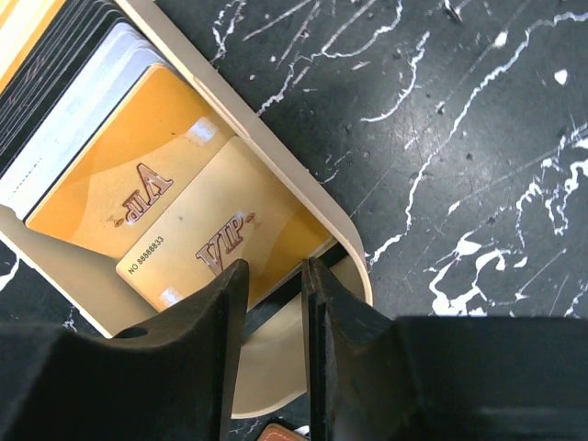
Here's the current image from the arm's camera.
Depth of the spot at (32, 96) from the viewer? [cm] about 12.5 cm
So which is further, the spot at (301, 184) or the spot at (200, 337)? the spot at (301, 184)
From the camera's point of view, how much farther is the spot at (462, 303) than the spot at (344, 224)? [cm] about 2.7 cm
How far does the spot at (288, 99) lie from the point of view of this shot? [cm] about 15.1 cm
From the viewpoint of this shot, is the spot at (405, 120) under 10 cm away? no
